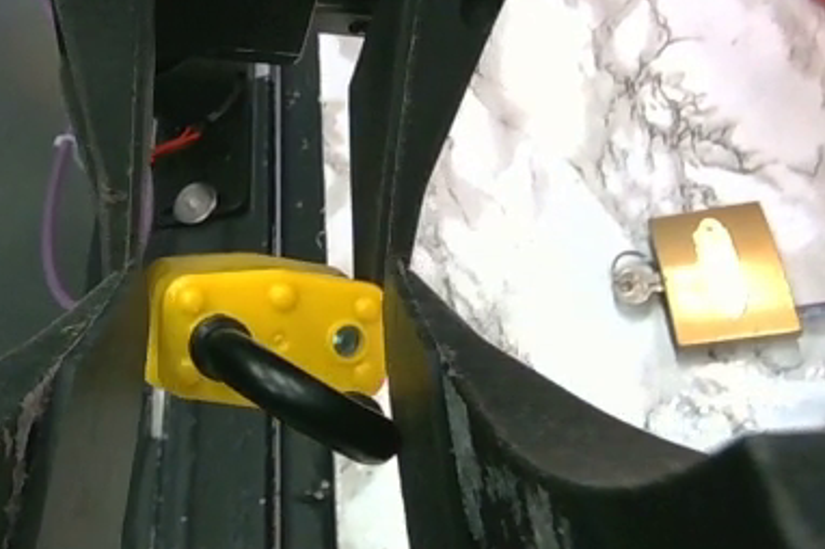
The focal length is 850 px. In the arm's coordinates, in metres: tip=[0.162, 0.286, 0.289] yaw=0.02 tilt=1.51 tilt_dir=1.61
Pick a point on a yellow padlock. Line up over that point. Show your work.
Yellow padlock: pixel (316, 316)
Going straight down, the gripper lands at: (290, 317)
Error right in the picture ≈ 0.004 m
Error up in the picture ≈ 0.002 m
Picture right, in the arm's axes = (cos(yaw), sin(yaw)) = (cos(0.02), sin(0.02)) = (1.000, 0.020)
Picture up, in the arm's axes = (-sin(yaw), cos(yaw)) = (-0.020, 1.000)
Move = error right × picture right + error up × picture up = 0.004 × (1.000, 0.020) + 0.002 × (-0.020, 1.000) = (0.004, 0.002) m
New position = tip + move = (0.162, 0.286) + (0.004, 0.002) = (0.166, 0.288) m
Distance to move = √(0.004² + 0.002²) = 0.004 m
Lined up to begin with (within 0.02 m)? 0.004 < 0.02, so yes
